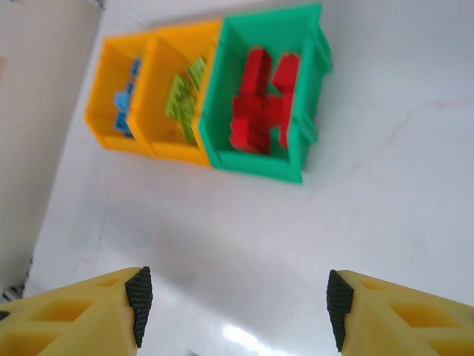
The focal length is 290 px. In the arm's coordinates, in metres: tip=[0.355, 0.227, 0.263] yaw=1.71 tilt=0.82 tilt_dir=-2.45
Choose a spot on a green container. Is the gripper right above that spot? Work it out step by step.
Green container: at (282, 30)
Going straight down, the gripper lands at: (353, 253)
Error right in the picture ≈ -0.049 m
Error up in the picture ≈ 0.244 m
Picture right, in the arm's axes = (cos(yaw), sin(yaw)) = (cos(1.71), sin(1.71)) = (-0.139, 0.990)
Picture up, in the arm's axes = (-sin(yaw), cos(yaw)) = (-0.990, -0.139)
Move = error right * picture right + error up * picture up = -0.049 * (-0.139, 0.990) + 0.244 * (-0.990, -0.139) = (-0.235, -0.082) m
Goal = tip + move = (0.355, 0.227) + (-0.235, -0.082) = (0.120, 0.145) m
Length of the move = sqrt((-0.235)^2 + (-0.082)^2) = 0.249 m
Lined up (within 0.02 m)? 0.249 >= 0.02, so no
